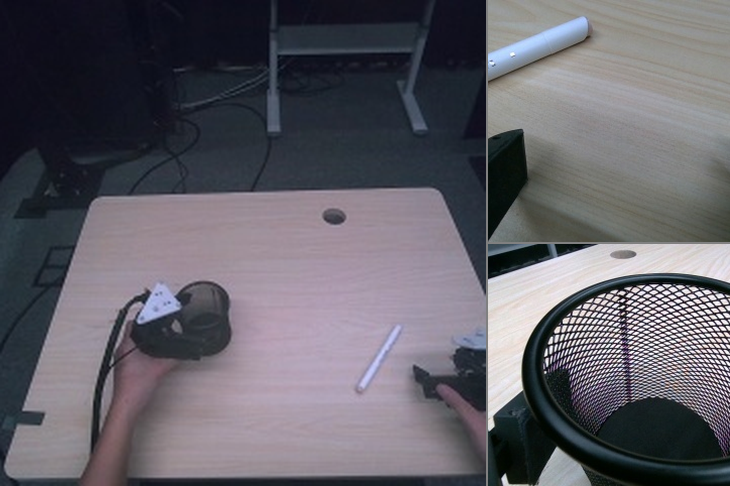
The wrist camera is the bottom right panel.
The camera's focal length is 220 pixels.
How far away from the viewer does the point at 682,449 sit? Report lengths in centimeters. Roughly 12.5 centimeters.
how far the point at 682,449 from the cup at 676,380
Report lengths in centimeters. Around 4.5 centimeters.
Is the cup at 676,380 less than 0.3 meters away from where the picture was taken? yes
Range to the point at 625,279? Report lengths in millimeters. Roughly 104 millimeters from the viewpoint.
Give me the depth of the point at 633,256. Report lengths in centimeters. Estimated at 40.7 centimeters.
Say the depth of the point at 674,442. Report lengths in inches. Maybe 5.1 inches.
